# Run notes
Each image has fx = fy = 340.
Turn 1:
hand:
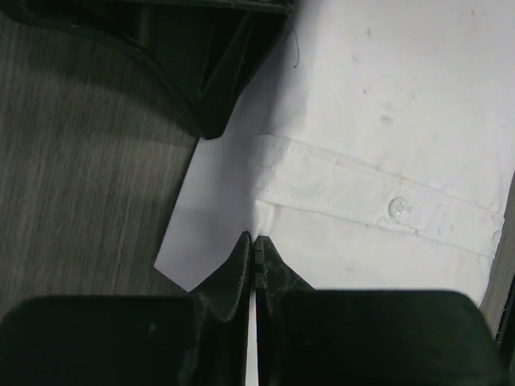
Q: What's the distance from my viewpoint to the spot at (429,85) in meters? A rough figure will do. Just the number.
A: 0.19
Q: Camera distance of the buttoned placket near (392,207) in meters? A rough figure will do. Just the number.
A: 0.19
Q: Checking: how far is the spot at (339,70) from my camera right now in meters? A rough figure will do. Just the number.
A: 0.16
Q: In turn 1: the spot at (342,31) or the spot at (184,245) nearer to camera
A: spot at (342,31)
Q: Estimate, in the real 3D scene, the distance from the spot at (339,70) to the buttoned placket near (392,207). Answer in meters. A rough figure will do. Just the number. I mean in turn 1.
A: 0.08
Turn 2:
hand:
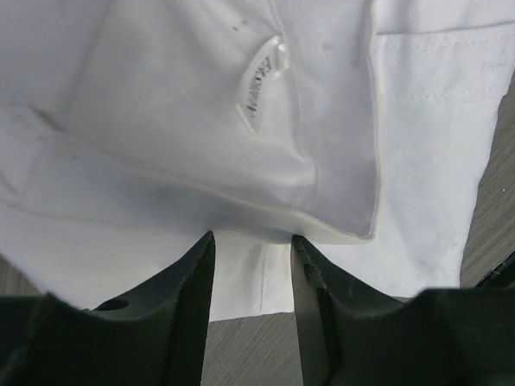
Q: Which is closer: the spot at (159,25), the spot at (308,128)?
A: spot at (159,25)
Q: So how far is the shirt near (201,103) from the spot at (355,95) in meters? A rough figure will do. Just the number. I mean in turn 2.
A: 0.06
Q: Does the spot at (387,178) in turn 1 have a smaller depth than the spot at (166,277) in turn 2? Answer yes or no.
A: No.
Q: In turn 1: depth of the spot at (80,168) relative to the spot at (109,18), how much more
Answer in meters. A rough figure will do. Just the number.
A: 0.08
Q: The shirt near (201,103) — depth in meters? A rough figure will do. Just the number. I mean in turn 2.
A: 0.14
